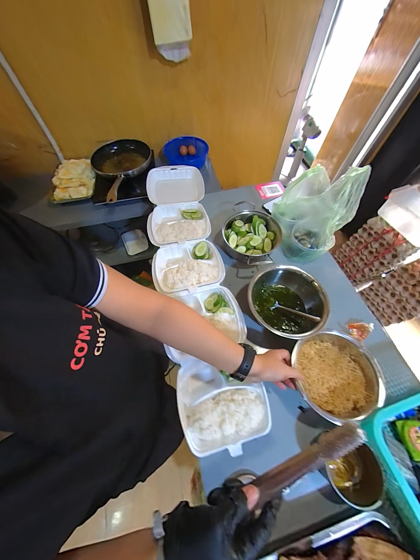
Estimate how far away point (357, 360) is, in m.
0.409
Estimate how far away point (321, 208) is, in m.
0.534
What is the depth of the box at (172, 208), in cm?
75.2
